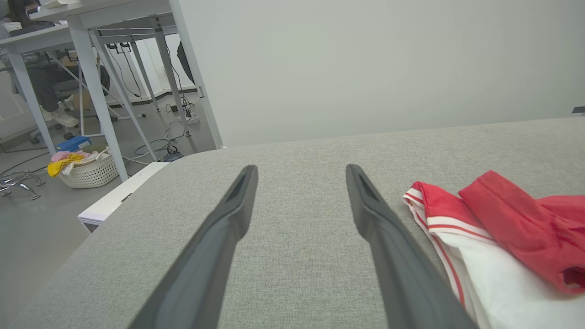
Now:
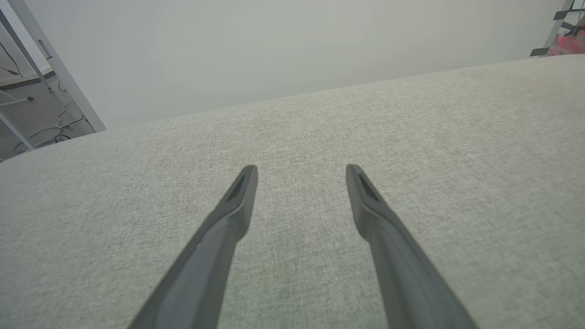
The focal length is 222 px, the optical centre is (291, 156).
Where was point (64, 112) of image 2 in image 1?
[169, 129]
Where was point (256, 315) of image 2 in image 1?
[346, 217]
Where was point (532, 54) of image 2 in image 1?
[573, 111]
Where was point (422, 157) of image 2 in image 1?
[429, 174]
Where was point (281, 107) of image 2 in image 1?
[352, 142]
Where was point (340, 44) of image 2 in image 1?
[394, 99]
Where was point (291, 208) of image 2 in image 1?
hidden
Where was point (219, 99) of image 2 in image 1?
[300, 131]
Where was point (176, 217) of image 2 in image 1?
[307, 186]
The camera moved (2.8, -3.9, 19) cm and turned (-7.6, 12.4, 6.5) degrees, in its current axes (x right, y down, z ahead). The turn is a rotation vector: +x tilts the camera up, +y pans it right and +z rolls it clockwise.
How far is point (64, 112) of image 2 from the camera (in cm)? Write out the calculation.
Match in image 1: (169, 129)
Lens distortion: too large to triangulate
Estimated depth ≈ 135.3 cm
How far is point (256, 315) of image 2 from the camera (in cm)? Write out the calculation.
Match in image 1: (346, 217)
Lens distortion: small
Without the rotation = (346, 217) rotated by (7.6, -12.4, -6.5) degrees = (301, 181)
Parallax in y = 181 − 315 = -134 px
Pixels from centre = 181 − 156 = 25 px
Depth = (focal length × move down − pixels from centre × move ahead) / parallax = (222 × (-3.9) − 25 × 19) / (-134) = (-865.8 − 475) / (-134) = -1340.8 / (-134) = 10.0 cm
